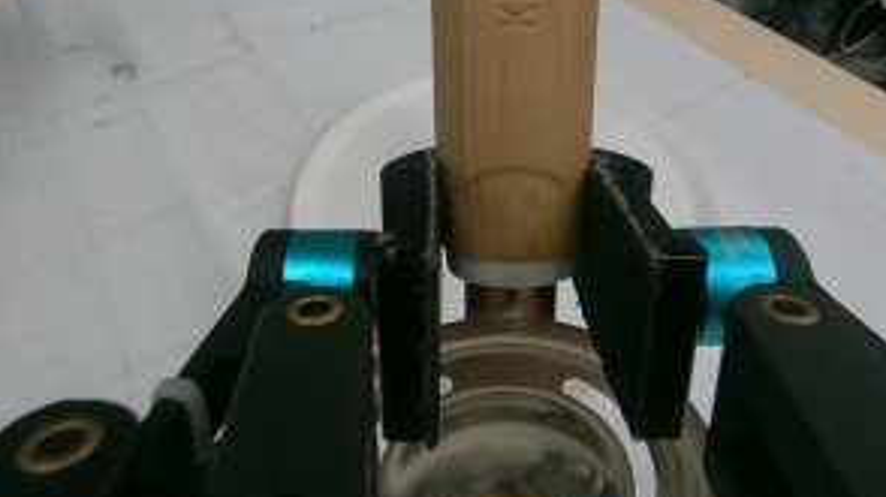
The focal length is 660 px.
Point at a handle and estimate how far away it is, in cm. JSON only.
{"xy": [513, 13], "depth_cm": 9.0}
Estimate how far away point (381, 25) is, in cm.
46.4
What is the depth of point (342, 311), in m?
0.066
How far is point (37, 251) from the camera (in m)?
0.314
